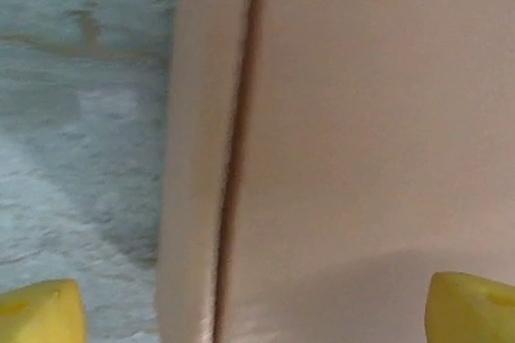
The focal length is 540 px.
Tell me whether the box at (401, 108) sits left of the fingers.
no

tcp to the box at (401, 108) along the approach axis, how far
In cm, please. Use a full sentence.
The approach-axis offset between the TCP and the box at (401, 108) is 1.1 centimetres.

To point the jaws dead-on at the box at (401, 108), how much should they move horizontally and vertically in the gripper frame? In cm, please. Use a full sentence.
The sideways and vertical offset from the gripper's axis to the box at (401, 108) is 2.4 centimetres right and 3.2 centimetres up.

